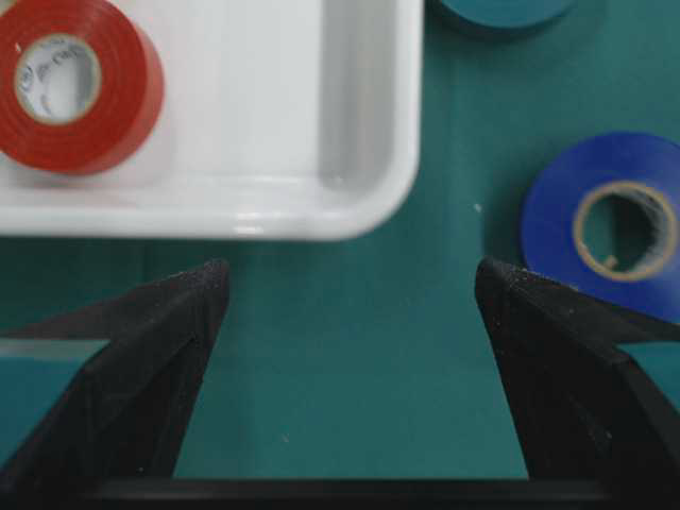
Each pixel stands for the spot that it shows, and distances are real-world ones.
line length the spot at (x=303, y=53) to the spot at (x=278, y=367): 13.0 cm
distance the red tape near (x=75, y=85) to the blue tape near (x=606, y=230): 22.7 cm
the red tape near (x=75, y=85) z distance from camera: 28.8 cm
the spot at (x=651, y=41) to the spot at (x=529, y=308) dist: 19.4 cm
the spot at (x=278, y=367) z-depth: 27.5 cm
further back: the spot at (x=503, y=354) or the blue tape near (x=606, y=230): The blue tape near (x=606, y=230)
